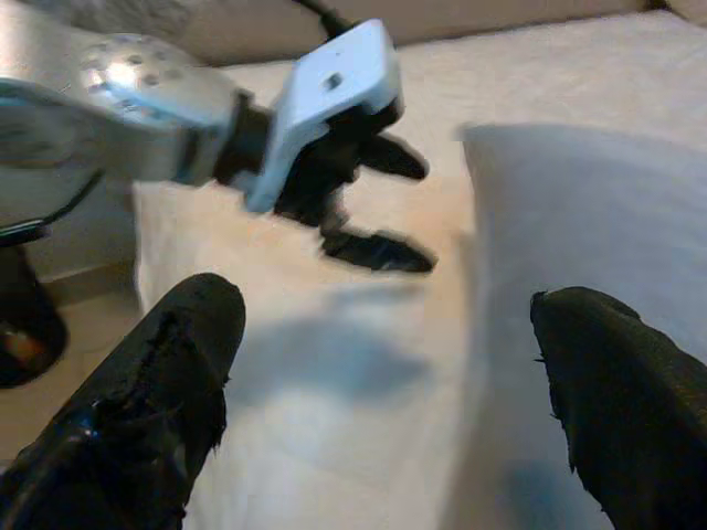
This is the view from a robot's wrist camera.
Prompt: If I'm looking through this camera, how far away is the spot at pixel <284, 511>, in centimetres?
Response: 26.0

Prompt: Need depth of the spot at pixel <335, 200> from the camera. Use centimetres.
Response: 25.9

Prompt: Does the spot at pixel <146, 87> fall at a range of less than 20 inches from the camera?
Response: Yes.

